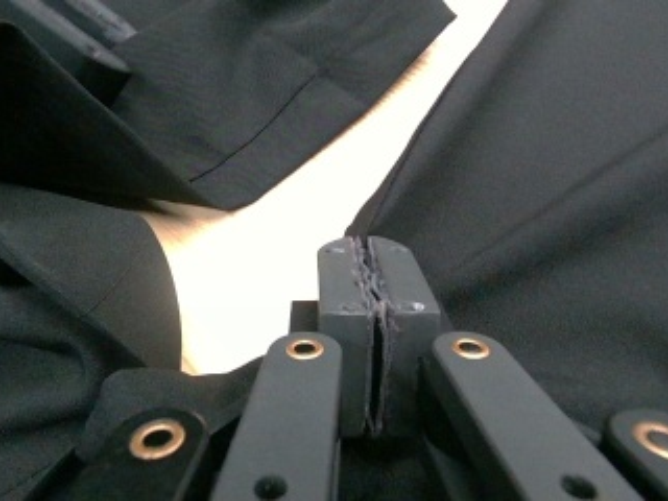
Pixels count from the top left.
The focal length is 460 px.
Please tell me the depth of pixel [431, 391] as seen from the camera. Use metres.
Its depth is about 0.070 metres.
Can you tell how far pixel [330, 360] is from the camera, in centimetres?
The depth is 6.4 centimetres.
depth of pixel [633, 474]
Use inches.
I'd say 2.1 inches.
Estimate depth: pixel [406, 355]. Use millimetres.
Looks like 76 millimetres.
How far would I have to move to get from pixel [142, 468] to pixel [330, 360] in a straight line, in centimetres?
approx 2.7 centimetres
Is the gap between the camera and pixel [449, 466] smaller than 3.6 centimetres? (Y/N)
N
